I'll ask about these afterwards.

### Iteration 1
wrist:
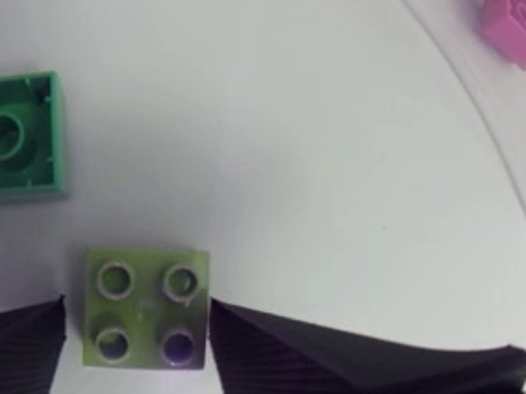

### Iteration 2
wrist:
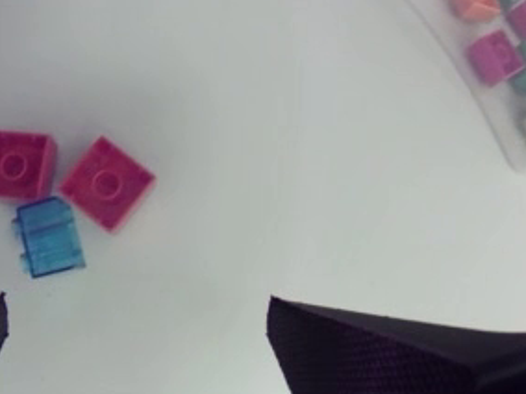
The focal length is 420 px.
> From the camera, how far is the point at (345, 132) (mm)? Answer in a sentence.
As far as I can tell, the point at (345, 132) is 231 millimeters from the camera.
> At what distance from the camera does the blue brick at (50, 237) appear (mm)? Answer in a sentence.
The camera sees the blue brick at (50, 237) at a depth of 157 millimeters.
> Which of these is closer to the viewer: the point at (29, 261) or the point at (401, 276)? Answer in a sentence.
Between the point at (401, 276) and the point at (29, 261), the nearer to the camera turns out to be the point at (29, 261).
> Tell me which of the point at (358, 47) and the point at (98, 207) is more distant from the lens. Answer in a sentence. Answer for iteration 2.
Depth comparison of the point at (358, 47) and the point at (98, 207): the farther is the point at (358, 47).
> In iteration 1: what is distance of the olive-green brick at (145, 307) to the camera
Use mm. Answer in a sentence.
The distance from the camera to the olive-green brick at (145, 307) is 98 millimeters.
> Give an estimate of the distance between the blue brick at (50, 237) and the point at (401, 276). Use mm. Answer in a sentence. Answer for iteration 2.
As the crow flies, the blue brick at (50, 237) to the point at (401, 276) is 182 millimeters.
